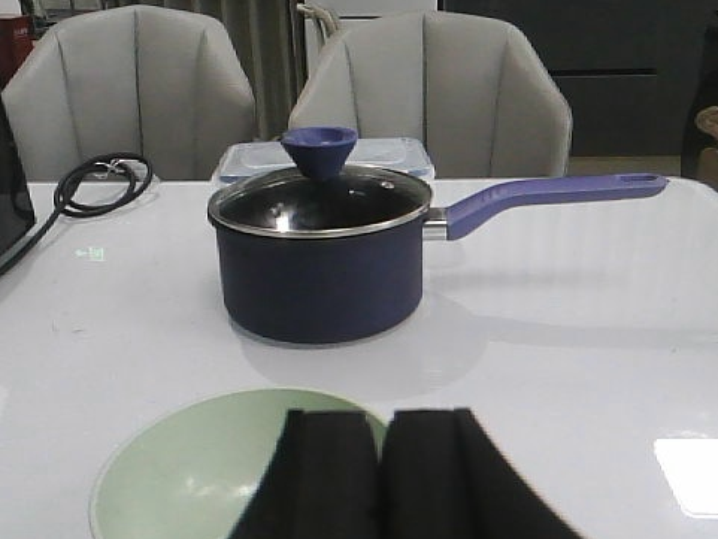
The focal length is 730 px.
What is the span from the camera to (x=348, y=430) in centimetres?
10.6

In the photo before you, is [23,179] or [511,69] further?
[511,69]

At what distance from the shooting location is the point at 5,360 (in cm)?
53.2

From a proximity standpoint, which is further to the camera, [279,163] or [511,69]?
[511,69]

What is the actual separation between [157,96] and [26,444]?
121.3cm

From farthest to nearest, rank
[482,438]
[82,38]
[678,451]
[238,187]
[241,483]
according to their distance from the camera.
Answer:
[82,38] > [238,187] > [678,451] > [241,483] > [482,438]

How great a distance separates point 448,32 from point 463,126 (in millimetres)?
176

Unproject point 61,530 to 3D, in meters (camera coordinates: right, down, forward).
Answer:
(-0.150, 0.132, 0.376)

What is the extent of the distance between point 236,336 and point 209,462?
0.17 metres

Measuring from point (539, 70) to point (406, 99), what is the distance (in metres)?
0.24

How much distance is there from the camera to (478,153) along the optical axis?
1.34 meters

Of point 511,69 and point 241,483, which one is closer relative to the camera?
point 241,483

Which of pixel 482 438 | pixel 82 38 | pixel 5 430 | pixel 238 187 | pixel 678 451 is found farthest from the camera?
pixel 82 38

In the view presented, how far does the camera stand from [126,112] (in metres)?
1.55

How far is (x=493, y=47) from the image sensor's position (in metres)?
1.32

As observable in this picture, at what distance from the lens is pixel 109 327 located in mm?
577

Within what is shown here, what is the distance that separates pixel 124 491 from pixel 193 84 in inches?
50.44

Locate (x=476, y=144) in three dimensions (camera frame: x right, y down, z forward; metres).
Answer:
(0.215, -0.229, 1.339)

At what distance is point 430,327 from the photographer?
567 millimetres

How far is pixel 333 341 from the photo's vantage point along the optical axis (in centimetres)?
53.9

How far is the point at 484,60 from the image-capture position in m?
1.32

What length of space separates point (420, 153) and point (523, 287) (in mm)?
227

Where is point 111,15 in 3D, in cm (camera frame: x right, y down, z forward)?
(-51.6, -52.8, 154.4)
